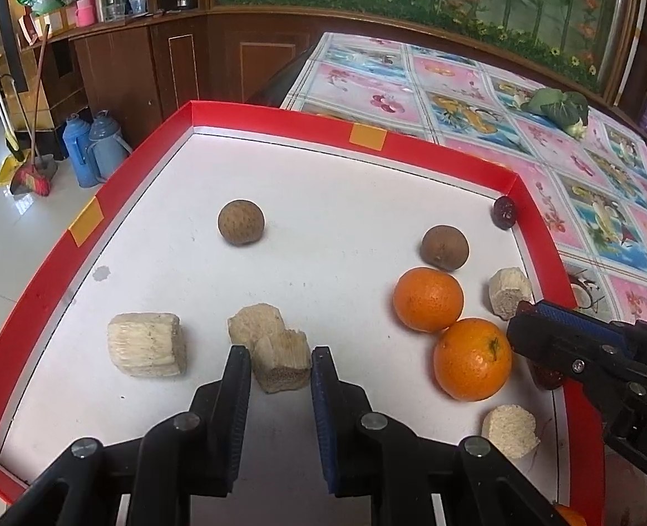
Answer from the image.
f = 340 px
What's the distance to pixel x=376, y=121 from the camera position?
A: 46.3cm
B: 66.3cm
C: 32.3cm
C

What is the true 3D distance from pixel x=220, y=77 to pixel x=42, y=209?
A: 225.5cm
B: 107.6cm
B

Pixel x=42, y=209 or pixel x=7, y=151, farther from camera?
A: pixel x=42, y=209
B: pixel x=7, y=151
B

Pixel x=434, y=329 — depth?
A: 44.8cm
B: 14.1cm
C: 7.9cm
D: 25.2cm
B

More than 3.8cm between the camera and pixel x=18, y=450?
A: Yes
B: No
A

Distance from camera to pixel x=220, y=77: does it exceed 99cm?
A: No
B: Yes
B

Along the viewing direction, how far away is pixel x=463, y=271?
A: 6.8cm
B: 19.0cm
C: 11.4cm
D: 31.6cm
B

